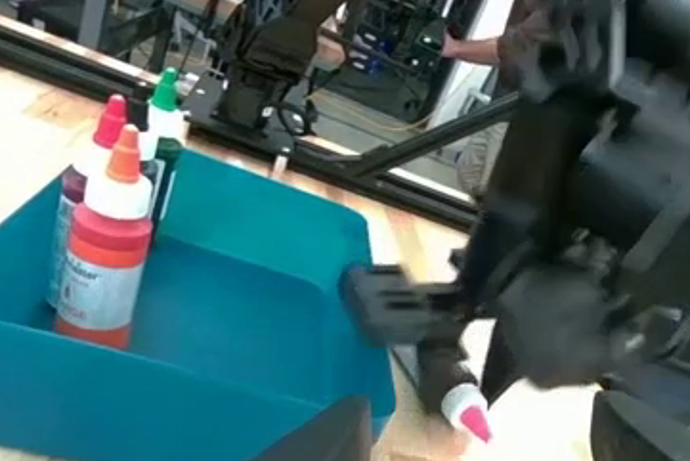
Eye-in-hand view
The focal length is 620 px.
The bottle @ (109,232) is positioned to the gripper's left.
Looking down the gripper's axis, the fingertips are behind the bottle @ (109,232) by 7.3in.
